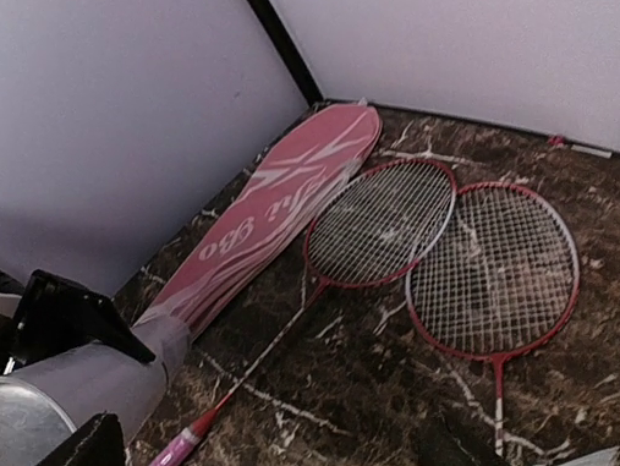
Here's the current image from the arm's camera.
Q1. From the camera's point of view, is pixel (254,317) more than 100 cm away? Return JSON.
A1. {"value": false}

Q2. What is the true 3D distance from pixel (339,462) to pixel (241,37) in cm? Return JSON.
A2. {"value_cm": 77.5}

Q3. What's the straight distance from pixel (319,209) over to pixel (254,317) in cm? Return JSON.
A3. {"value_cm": 18.9}

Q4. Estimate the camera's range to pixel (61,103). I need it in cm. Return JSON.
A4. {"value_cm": 60.8}

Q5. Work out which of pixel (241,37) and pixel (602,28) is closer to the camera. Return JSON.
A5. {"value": "pixel (602,28)"}

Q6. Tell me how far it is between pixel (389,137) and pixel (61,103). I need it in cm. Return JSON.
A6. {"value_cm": 56.8}

